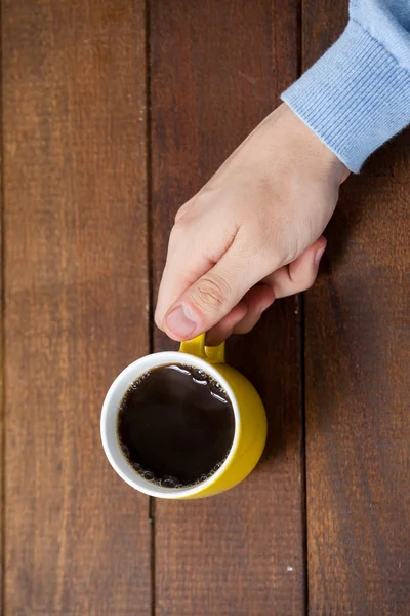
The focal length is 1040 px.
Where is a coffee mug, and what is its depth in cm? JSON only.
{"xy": [240, 405], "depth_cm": 58.5}
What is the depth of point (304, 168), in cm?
58.1
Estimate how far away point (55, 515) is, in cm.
66.6
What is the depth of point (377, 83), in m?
0.56
